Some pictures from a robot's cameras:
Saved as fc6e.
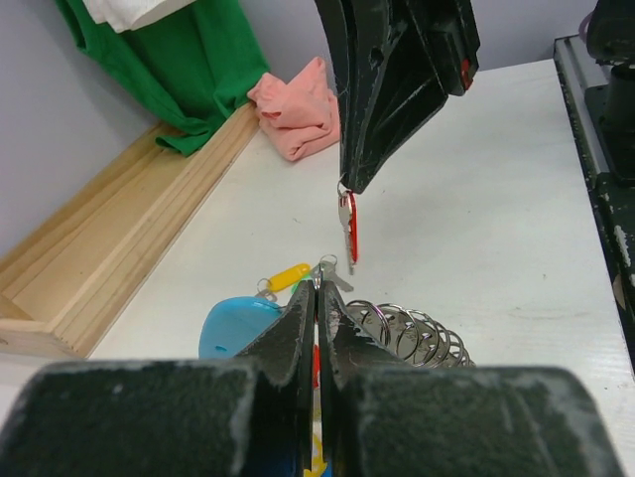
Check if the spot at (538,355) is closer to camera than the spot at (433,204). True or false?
true

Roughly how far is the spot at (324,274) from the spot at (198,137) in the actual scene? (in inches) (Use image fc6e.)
Somewhere around 19.4 in.

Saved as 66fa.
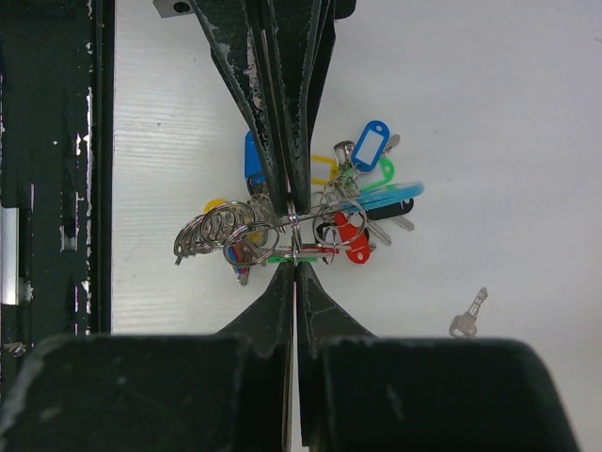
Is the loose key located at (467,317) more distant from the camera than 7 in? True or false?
true

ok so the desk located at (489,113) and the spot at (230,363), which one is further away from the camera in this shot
It's the desk located at (489,113).

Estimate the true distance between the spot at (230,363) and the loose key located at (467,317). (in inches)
Roughly 13.3 in in a straight line.

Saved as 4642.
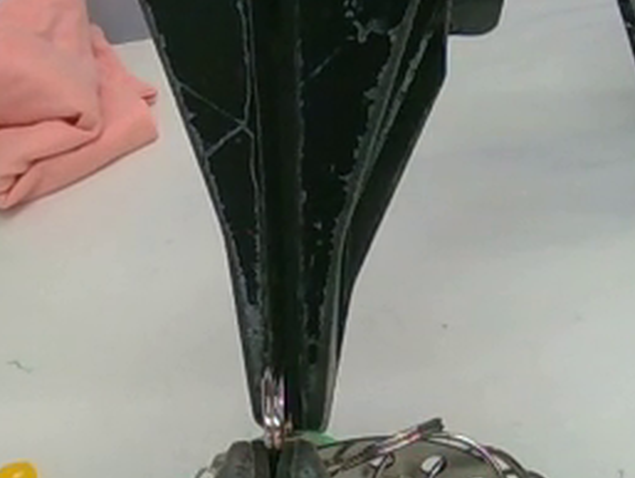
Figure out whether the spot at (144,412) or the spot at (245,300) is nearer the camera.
The spot at (245,300) is the nearer one.

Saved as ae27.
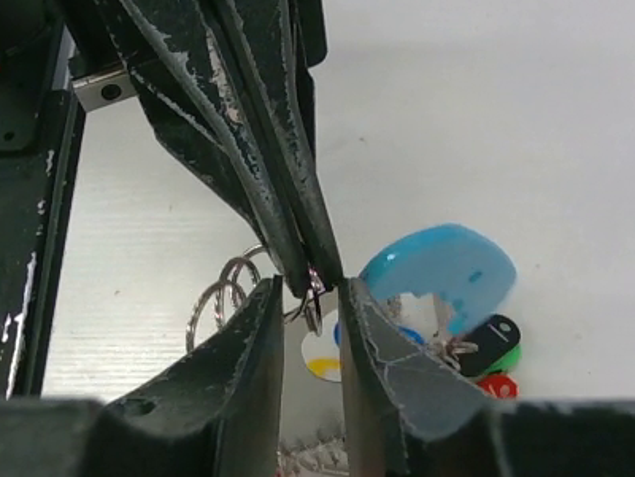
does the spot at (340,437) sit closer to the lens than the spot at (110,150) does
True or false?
true

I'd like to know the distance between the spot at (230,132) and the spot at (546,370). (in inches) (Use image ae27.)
About 9.7 in, straight-line.

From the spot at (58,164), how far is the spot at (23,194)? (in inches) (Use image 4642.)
~1.1 in

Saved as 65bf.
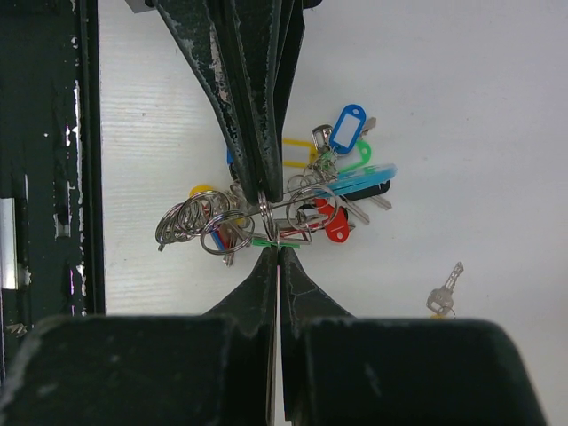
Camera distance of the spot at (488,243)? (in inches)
Around 13.0 in.

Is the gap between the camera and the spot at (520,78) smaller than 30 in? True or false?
true

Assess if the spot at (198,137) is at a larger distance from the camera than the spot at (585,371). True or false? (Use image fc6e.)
true

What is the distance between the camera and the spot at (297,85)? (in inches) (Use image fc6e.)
Roughly 26.0 in.

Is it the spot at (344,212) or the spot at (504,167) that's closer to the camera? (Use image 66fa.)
Closer: the spot at (344,212)

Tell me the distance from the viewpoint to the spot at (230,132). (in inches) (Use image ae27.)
Roughly 5.3 in.

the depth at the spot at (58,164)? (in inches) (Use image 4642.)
Approximately 22.4 in.

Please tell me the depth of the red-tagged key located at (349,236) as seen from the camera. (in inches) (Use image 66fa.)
11.6 in.

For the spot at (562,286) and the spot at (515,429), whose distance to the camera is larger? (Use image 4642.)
My answer is the spot at (562,286).

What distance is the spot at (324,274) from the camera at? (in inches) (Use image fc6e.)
Roughly 15.2 in.

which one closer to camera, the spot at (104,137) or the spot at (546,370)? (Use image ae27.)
I'd say the spot at (546,370).

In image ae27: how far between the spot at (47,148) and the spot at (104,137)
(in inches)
roughly 1.4 in

